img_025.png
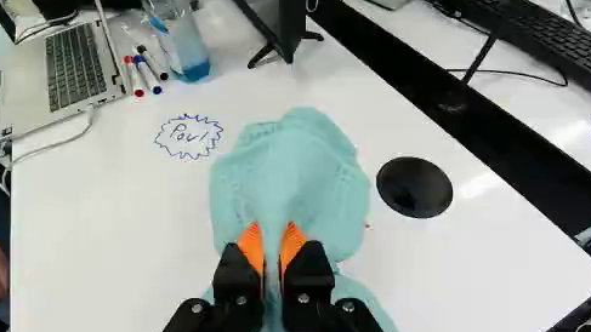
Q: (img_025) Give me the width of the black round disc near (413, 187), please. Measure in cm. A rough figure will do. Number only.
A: 9
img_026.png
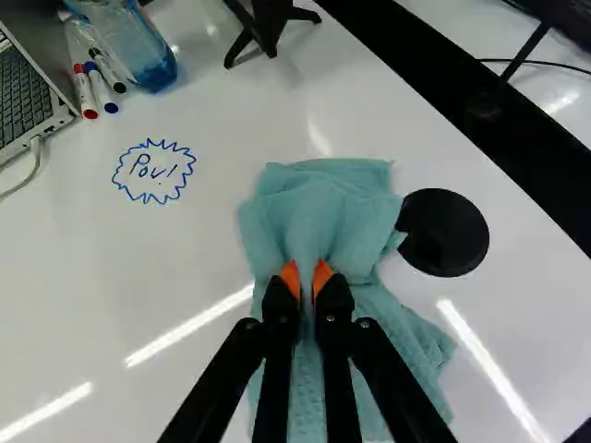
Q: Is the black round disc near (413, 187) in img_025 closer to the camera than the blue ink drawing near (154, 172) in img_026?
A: No.
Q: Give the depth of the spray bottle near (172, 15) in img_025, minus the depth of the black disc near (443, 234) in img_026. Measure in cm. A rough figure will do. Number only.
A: 22
